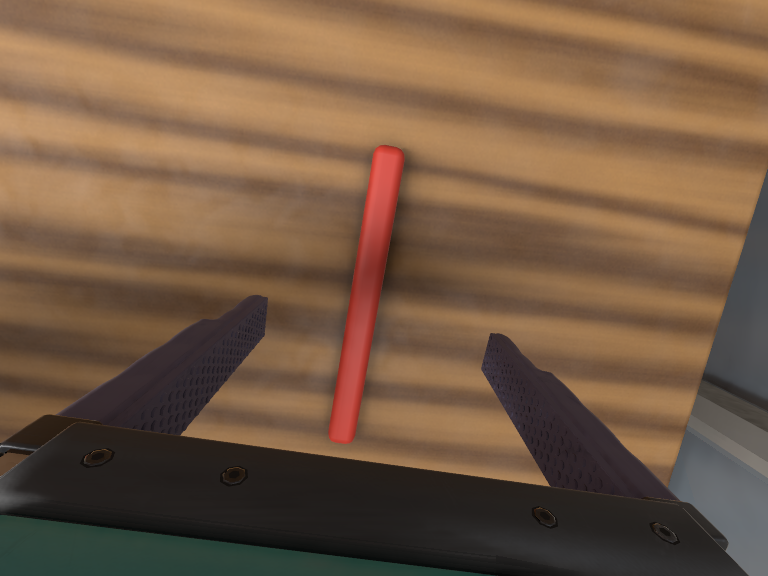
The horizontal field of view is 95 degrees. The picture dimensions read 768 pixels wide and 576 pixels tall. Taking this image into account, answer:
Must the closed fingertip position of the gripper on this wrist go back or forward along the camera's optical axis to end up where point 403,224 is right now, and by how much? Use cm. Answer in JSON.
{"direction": "forward", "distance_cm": 9.0}

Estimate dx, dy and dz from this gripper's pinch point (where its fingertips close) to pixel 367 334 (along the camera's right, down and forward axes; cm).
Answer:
(-1.0, 1.2, 9.0)

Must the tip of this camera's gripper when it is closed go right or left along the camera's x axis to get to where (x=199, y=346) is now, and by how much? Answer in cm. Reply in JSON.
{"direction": "left", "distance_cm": 6.4}

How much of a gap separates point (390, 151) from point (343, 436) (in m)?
0.244

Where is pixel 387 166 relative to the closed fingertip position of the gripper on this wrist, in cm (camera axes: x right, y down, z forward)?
(0.6, -11.9, 6.3)

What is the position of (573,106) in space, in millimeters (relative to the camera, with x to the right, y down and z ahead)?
(152, -146, 284)

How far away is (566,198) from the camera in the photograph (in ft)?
0.981

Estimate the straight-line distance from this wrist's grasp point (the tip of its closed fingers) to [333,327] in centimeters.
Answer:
11.4

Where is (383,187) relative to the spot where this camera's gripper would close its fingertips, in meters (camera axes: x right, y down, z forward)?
(0.003, -0.104, 0.066)

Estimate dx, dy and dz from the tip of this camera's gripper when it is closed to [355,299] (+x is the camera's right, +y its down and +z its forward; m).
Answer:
(-0.020, -0.017, 0.084)

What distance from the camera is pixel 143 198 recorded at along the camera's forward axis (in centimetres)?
28.2

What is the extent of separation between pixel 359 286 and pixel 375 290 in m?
0.013

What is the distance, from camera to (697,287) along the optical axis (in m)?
0.322

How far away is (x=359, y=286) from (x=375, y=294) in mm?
15

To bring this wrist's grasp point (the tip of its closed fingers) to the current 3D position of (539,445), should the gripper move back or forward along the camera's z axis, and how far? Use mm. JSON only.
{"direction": "back", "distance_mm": 70}

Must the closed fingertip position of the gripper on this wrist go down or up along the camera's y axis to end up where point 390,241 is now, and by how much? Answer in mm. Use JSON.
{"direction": "up", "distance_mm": 66}

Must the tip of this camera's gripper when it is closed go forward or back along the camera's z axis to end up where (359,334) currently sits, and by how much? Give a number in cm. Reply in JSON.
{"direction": "forward", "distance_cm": 8.9}

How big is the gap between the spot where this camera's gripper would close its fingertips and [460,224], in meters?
0.140

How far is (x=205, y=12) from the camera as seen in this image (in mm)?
258

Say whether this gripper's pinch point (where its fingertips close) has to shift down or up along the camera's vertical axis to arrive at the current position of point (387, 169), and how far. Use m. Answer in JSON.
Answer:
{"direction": "up", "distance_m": 0.117}
